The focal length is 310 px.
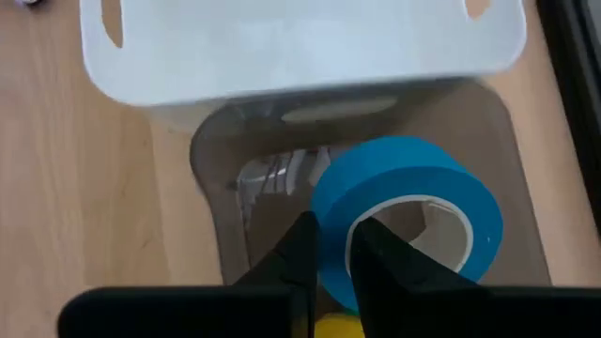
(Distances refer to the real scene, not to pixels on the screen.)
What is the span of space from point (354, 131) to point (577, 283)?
189 mm

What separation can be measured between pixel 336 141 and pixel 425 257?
14.3cm

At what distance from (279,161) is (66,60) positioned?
156 millimetres

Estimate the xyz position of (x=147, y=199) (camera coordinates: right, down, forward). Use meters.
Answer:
(-0.097, 0.019, 0.191)

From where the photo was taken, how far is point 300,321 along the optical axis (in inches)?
1.89

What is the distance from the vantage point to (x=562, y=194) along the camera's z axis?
0.218m

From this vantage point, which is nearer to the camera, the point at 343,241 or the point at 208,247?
the point at 343,241

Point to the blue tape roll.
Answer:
(404, 207)

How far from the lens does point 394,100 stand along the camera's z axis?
157 mm

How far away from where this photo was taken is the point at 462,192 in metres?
0.093

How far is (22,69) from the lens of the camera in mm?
195

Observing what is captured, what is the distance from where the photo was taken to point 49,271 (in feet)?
0.588

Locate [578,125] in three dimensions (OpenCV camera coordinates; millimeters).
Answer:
(205, -33, 221)

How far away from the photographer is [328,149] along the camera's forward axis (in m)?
0.206

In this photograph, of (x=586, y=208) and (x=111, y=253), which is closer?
(x=111, y=253)

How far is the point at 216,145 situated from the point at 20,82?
0.132m

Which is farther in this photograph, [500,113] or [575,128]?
[575,128]

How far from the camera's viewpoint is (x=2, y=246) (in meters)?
0.179
